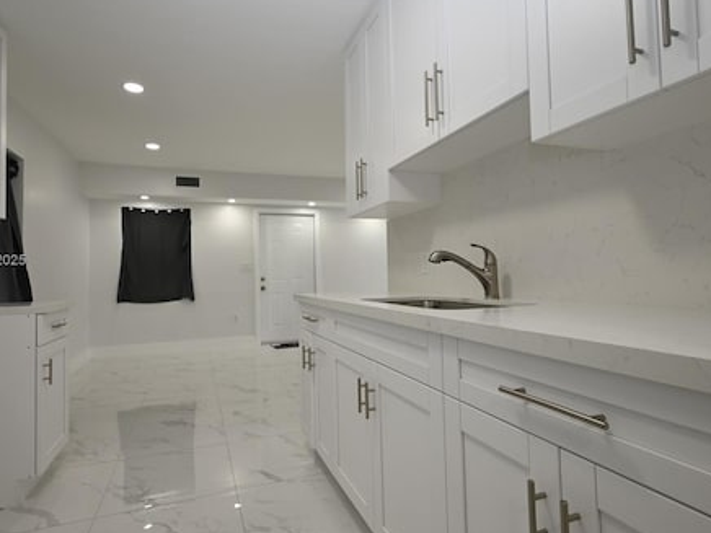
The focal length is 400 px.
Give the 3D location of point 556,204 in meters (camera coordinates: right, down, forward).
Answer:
(0.71, -0.22, 1.46)

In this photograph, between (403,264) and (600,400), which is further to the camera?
(403,264)

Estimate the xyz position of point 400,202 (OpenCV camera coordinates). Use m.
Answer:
(0.22, -0.32, 2.01)

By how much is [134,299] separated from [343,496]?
4377 mm

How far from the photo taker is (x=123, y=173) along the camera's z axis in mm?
4697

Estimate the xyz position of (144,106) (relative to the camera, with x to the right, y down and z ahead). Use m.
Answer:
(-1.68, -1.27, 3.12)

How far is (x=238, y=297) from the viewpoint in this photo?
5.79m

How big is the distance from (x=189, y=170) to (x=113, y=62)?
2606 millimetres

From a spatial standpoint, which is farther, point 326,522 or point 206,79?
point 206,79

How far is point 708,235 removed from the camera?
1039mm

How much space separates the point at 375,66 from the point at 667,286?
156 cm

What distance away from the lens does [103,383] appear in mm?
3837

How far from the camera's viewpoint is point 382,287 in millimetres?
6815

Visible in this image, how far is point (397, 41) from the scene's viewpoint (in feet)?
5.89

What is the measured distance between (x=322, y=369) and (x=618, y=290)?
4.21 feet

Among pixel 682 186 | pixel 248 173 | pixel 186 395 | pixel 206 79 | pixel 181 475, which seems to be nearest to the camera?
pixel 682 186

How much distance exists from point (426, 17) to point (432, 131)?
0.45 m

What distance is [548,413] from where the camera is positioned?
743 mm

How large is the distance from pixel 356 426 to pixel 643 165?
1272 mm

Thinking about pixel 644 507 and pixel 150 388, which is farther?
pixel 150 388

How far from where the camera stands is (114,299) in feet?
16.8

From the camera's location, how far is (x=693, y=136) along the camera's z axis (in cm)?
106

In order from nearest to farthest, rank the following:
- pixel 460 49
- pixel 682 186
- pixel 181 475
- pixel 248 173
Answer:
pixel 682 186 < pixel 460 49 < pixel 181 475 < pixel 248 173
